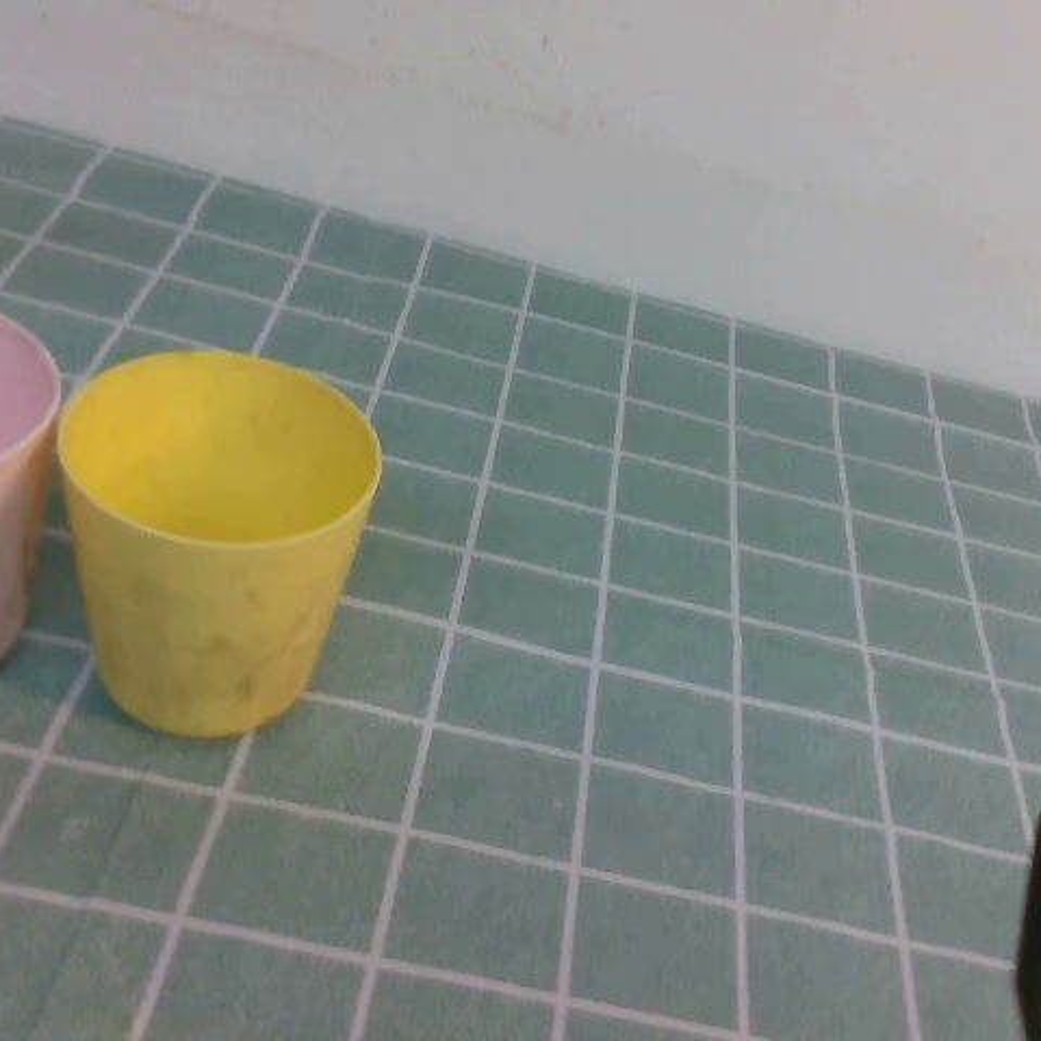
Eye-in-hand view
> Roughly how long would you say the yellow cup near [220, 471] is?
9.8 centimeters
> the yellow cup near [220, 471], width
6.7 centimeters
